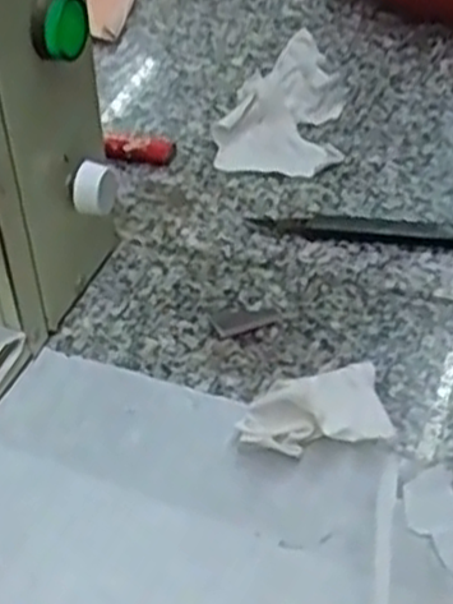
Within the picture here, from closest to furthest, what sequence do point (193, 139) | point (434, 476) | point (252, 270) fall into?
point (434, 476) < point (252, 270) < point (193, 139)

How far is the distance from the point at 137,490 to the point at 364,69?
44.0cm

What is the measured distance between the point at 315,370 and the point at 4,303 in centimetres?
16.1

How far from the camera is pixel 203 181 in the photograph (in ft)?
2.053

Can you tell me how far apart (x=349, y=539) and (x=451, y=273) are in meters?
0.206

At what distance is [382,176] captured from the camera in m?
0.629

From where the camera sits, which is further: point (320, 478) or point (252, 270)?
point (252, 270)

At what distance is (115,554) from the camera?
0.382 metres

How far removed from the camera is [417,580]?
14.65 inches

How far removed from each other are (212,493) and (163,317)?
13.0 cm

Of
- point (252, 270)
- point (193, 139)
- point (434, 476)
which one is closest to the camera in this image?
point (434, 476)

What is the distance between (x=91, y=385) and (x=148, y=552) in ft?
0.375

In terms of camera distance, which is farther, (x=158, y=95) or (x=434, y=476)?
(x=158, y=95)

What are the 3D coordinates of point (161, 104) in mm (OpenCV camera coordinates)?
(-48, -140, 702)

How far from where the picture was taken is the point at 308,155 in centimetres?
63.8

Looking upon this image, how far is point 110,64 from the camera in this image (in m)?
0.759

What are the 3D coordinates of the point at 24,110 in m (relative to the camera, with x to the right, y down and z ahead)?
(-0.093, -0.086, 0.438)

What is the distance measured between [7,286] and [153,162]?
21.0 cm

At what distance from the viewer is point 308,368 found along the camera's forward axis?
478mm

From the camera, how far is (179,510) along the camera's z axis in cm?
40.2

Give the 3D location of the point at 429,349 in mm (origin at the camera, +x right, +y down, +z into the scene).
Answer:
(104, 26, 490)

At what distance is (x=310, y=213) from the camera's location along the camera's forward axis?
59.1 centimetres

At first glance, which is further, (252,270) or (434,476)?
(252,270)
